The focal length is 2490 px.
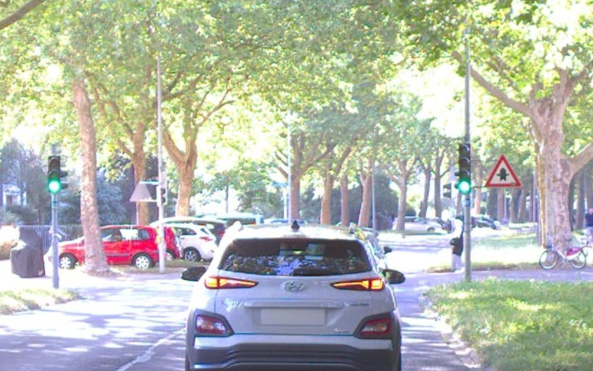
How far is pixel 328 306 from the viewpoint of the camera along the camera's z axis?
66.1 feet

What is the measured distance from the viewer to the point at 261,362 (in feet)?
66.0

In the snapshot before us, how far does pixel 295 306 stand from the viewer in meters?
20.1

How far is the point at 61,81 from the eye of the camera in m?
74.6
